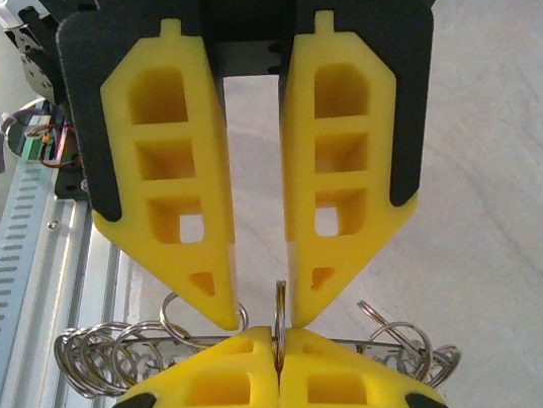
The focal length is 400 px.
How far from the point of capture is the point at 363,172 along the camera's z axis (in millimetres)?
78

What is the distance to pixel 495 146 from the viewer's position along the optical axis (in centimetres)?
44.2

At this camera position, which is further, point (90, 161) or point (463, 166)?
point (463, 166)

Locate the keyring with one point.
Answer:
(280, 303)

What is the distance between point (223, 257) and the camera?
0.265ft

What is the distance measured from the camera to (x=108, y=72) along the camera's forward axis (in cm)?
7.1

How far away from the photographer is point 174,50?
0.071 metres

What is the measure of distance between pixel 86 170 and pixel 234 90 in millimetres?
426

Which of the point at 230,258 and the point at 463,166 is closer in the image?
the point at 230,258

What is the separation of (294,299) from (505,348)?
0.325 m

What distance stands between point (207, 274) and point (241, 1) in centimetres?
6.0

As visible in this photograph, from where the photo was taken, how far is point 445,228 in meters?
0.387

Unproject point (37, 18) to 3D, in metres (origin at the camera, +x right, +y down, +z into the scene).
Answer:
(-0.178, -0.141, 0.299)

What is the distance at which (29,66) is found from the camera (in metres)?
0.328

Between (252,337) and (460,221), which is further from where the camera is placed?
(460,221)

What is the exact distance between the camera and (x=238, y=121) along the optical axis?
454 mm

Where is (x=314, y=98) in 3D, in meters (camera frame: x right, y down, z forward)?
(0.009, -0.021, 0.080)

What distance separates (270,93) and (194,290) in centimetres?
42.4
